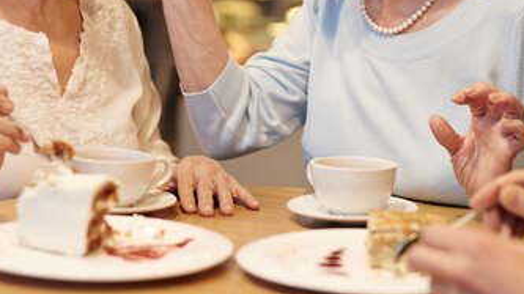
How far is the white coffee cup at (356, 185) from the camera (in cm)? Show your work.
Edge pixels: (306, 175), (396, 175)
Actual size: about 13.5 cm
Apparent size = 396 - 306 = 90 px
Focal length: about 1170 px
Depth = focal length * actual size / apparent size = 1170 * 13.5 / 90 = 175.5 cm
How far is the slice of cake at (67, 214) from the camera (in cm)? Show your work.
Edge pixels: (16, 202), (116, 202)
Actual size: about 12.7 cm
Apparent size = 116 - 16 = 100 px
Depth = focal length * actual size / apparent size = 1170 * 12.7 / 100 = 148.6 cm
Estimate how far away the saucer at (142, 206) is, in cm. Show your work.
Edge pixels: (111, 212), (176, 197)
Actual size: about 10.7 cm
Apparent size = sqrt((176 - 111)^2 + (212 - 197)^2) = 67 px
Depth = focal length * actual size / apparent size = 1170 * 10.7 / 67 = 186.9 cm
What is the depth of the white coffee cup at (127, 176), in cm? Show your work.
Edge pixels: (71, 163), (171, 174)
Actual size: about 15.0 cm
Apparent size = sqrt((171 - 71)^2 + (174 - 163)^2) = 101 px
Depth = focal length * actual size / apparent size = 1170 * 15.0 / 101 = 173.8 cm
